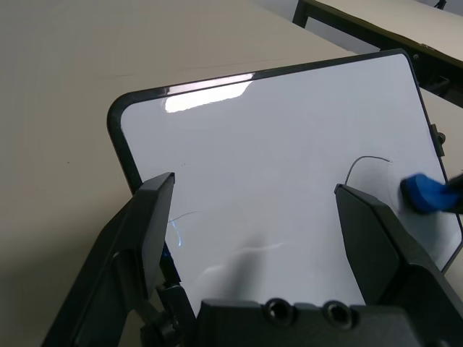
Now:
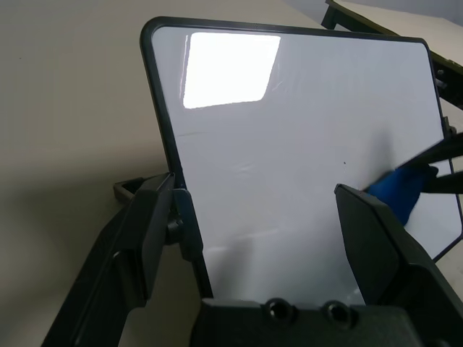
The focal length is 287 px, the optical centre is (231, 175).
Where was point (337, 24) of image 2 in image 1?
[309, 18]
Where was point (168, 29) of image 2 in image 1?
[137, 105]
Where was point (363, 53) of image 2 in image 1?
[343, 79]
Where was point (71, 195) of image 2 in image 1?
[59, 261]
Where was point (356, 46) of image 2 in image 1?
[335, 73]
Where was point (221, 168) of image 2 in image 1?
[213, 241]
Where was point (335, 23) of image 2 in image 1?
[307, 16]
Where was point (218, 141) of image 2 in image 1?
[206, 213]
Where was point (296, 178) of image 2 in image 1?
[292, 228]
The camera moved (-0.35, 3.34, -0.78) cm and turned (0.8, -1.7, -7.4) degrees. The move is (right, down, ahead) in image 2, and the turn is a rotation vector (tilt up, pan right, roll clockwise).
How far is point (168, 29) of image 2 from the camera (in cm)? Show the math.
Same point in image 1: (137, 105)
Lens distortion: small
With the camera's turn undone = (137, 105) rotated by (-0.8, 1.7, 7.4) degrees = (156, 99)
Shift in y = 99 - 29 = 70 px
Pixels from centre = 99 - 175 = -76 px
Depth = (focal length × move down - pixels from centre × move ahead) / shift = (287 × 3.34 - (-76) × (-0.78)) / 70 = (958.58 - 59.28) / 70 = 899.3 / 70 = 12.8 cm
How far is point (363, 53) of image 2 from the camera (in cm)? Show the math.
Same point in image 1: (343, 79)
Lens distortion: small
With the camera's turn undone = (343, 79) rotated by (-0.8, 1.7, 7.4) degrees = (364, 98)
Shift in y = 98 - 53 = 45 px
Pixels from centre = 98 - 175 = -77 px
Depth = (focal length × move down - pixels from centre × move ahead) / shift = (287 × 3.34 - (-77) × (-0.78)) / 45 = (958.58 - 60.06) / 45 = 898.52 / 45 = 20.0 cm
